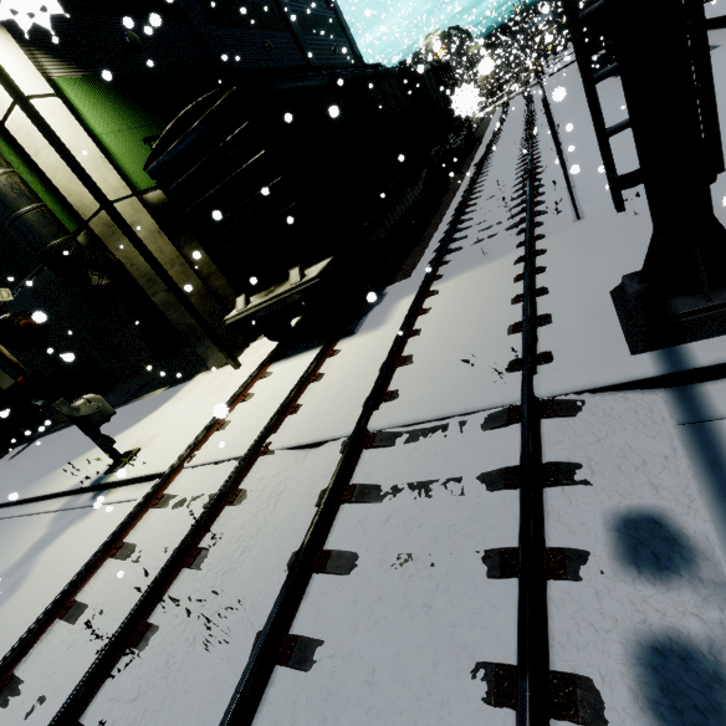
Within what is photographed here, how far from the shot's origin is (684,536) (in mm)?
2513

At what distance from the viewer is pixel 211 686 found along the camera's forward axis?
3.38 metres

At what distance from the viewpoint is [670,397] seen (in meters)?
3.41

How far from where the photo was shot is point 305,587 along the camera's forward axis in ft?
11.9

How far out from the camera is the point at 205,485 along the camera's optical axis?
644 centimetres

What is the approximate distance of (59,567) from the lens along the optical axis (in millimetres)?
7314

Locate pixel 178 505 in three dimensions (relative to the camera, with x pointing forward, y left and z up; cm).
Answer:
(639, 293, -226)

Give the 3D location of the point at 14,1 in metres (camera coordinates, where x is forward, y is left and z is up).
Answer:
(0.87, 0.74, 0.77)

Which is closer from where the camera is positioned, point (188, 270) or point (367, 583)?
point (367, 583)

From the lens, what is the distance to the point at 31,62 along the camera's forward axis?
9.25 metres

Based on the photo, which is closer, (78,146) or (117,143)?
(78,146)

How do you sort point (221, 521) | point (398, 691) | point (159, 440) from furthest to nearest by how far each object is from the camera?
point (159, 440) > point (221, 521) > point (398, 691)

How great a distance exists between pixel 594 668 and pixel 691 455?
1.80 metres

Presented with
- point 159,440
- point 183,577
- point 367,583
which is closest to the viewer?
point 367,583

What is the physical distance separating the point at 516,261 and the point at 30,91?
11.2 metres

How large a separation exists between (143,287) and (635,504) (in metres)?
11.9

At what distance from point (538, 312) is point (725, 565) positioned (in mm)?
3507

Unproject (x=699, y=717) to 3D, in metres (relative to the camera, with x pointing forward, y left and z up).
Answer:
(1.87, -1.62, -1.70)

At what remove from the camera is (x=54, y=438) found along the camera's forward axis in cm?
1725

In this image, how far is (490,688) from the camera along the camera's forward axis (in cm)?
232

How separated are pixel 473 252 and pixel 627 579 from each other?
7268 millimetres

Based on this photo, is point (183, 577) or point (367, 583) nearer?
point (367, 583)

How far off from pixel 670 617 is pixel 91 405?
33.5 feet
